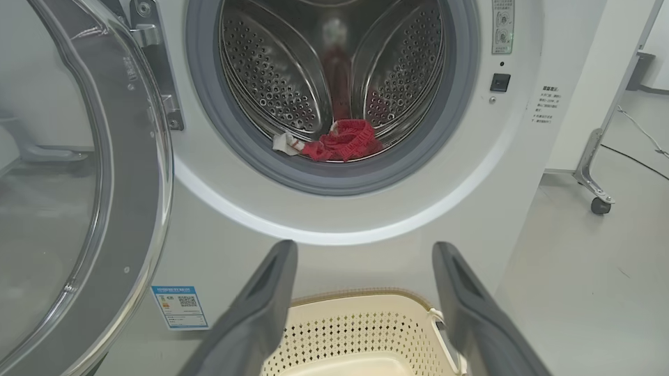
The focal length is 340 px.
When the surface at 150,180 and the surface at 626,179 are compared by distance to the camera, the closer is the surface at 150,180.
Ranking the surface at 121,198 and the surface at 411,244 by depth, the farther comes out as the surface at 411,244.
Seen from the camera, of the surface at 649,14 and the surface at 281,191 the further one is the surface at 649,14.
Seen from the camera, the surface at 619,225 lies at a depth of 93.0 centimetres.
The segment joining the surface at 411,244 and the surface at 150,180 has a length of 34.1 centimetres.
